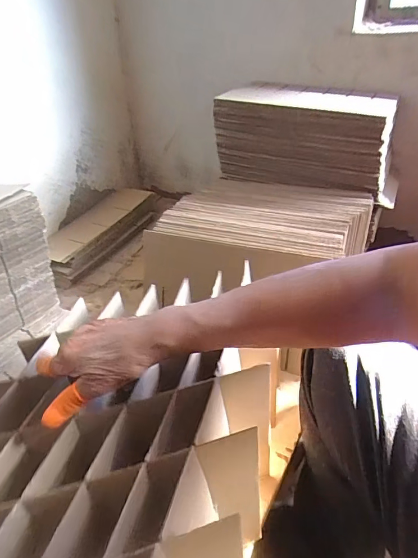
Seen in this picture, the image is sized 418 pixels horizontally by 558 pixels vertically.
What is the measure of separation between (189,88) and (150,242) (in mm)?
613

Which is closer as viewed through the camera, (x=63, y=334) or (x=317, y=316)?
(x=317, y=316)

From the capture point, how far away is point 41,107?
36.43 inches

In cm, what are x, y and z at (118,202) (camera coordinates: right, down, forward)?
(-27.6, -23.5, 115.6)

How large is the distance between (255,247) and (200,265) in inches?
4.86

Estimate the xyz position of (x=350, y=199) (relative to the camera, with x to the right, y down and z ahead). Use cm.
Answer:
(28.7, -16.1, 76.2)

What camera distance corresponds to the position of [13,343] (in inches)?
24.39

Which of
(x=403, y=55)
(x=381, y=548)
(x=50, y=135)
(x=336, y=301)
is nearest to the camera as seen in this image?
(x=336, y=301)

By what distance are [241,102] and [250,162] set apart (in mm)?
132

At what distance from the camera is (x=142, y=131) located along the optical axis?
121.2 centimetres

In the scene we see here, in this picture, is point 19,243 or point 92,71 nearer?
point 19,243

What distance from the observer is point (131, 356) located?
325 millimetres

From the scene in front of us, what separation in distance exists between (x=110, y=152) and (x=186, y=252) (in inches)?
25.70

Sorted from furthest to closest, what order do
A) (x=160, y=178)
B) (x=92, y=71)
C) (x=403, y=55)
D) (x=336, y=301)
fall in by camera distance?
(x=160, y=178) → (x=92, y=71) → (x=403, y=55) → (x=336, y=301)

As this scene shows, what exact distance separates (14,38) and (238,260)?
693 millimetres

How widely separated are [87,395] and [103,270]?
69.2cm

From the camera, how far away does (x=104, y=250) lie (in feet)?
3.322

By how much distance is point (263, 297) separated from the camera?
325mm

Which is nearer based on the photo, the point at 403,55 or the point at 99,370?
the point at 99,370

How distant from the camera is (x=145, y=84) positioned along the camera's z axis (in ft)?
3.646

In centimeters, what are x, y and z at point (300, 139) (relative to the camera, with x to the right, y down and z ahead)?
(19.1, -29.0, 78.3)

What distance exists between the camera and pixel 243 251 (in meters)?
0.640

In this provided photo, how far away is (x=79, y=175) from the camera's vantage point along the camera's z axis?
109.0cm
